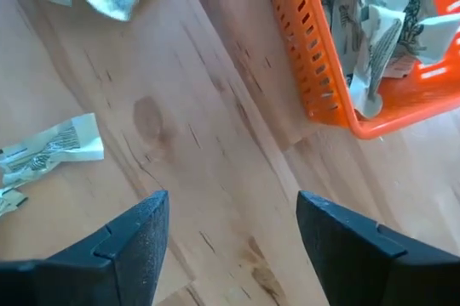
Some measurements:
How far is the loose sachets at x=48, y=149 in front of your fingers, counting only the direction they point? Use a full sentence.
=> Along the gripper's pointing direction, the loose sachets at x=48, y=149 lie ahead of the fingertips by 0.050 m.
is the loose sachets at x=48, y=149 left of the jaws
=> Yes.
wrist view, how much up or down to line the jaws with the loose sachets at x=48, y=149? Use a full sentence.
=> To bring the jaws onto the loose sachets at x=48, y=149 vertically in the wrist view, the gripper should travel 0.003 m up.
How far ahead along the tool axis is the bin at x=334, y=76 from the TCP? Use a full sentence.
=> The bin at x=334, y=76 lies ahead of the gripper tips, along the gripper axis, by 0.046 m.
how far sideways is the bin at x=334, y=76 from the tool tip
Use a full sentence.
=> The left/right gap between the gripper fingers and the bin at x=334, y=76 measures 0.051 m to the right.
If I want the jaws centered on the bin at x=334, y=76 vertically in the wrist view, how far up or down do I go? Use a full sentence.
=> In the end effector frame, the vertical misalignment between the approach axis and the bin at x=334, y=76 is 0.043 m up.
